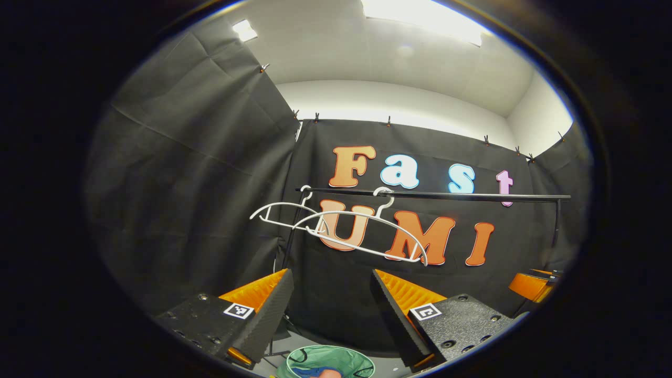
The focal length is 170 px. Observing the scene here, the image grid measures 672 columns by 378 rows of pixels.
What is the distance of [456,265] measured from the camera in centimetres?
67.5

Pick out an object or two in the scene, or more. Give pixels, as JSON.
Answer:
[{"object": "round green hamper", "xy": [341, 354]}, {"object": "black rail", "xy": [445, 196]}]

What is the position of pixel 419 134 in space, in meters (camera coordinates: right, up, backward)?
(0.576, 0.448, -0.984)

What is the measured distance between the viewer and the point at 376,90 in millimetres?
1752

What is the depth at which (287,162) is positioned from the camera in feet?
3.810

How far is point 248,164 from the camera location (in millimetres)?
785

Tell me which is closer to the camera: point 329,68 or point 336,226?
point 336,226

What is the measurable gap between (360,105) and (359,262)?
186.8 centimetres

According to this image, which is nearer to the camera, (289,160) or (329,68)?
(289,160)

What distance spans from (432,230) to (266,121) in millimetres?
1173

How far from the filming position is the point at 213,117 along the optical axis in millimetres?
481

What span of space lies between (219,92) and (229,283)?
1.045 m

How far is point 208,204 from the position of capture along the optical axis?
0.558 m

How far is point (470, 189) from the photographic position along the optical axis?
2.514ft

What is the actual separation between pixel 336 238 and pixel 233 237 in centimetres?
56.8

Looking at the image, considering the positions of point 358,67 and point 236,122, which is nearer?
point 236,122

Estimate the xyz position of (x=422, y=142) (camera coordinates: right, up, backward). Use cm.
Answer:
(57.7, 37.3, -95.9)

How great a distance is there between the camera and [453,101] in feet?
4.631
